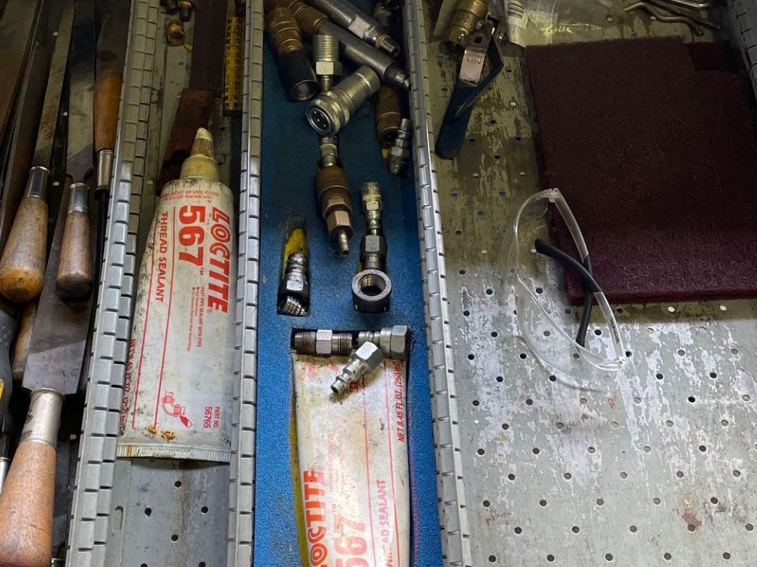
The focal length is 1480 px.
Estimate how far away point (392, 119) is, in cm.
113.2
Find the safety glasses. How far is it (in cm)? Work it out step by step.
Position in the image: (548, 301)
Edge pixels: (523, 203), (595, 390)
Size in pixels = √((595 - 523)² + (390 - 203)²) = 200 px
Real size ≈ 14.3 cm
Depth = focal length × real size / size in pixels = 1480 × 14.3 / 200 = 105.8 cm
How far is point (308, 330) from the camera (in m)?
1.035
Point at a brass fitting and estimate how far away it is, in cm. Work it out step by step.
Position in the image: (372, 257)
Edge pixels: (372, 312), (373, 183)
Size in pixels = √((373 - 372)² + (312 - 183)²) = 129 px
Real size ≈ 9.1 cm
Depth = focal length × real size / size in pixels = 1480 × 9.1 / 129 = 104.4 cm
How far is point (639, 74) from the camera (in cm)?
114.4
